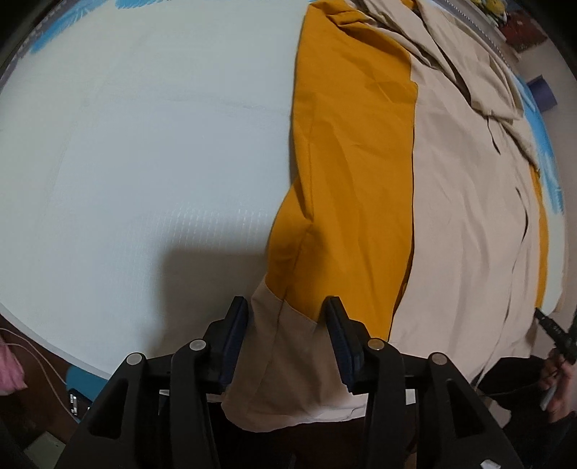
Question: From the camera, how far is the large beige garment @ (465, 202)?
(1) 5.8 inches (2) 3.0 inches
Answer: 1

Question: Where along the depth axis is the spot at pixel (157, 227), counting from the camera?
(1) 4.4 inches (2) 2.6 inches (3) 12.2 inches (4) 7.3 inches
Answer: 1

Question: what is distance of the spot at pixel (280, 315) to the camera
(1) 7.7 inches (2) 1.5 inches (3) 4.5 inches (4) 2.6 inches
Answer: 3

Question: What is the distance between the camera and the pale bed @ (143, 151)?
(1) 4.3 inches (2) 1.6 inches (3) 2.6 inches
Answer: 1

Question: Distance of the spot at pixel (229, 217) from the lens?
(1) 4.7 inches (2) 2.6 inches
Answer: 1

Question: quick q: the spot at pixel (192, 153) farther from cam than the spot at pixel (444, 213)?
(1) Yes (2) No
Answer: 2

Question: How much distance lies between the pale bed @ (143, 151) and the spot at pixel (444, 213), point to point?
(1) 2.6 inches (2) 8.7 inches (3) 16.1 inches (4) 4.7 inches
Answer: 2

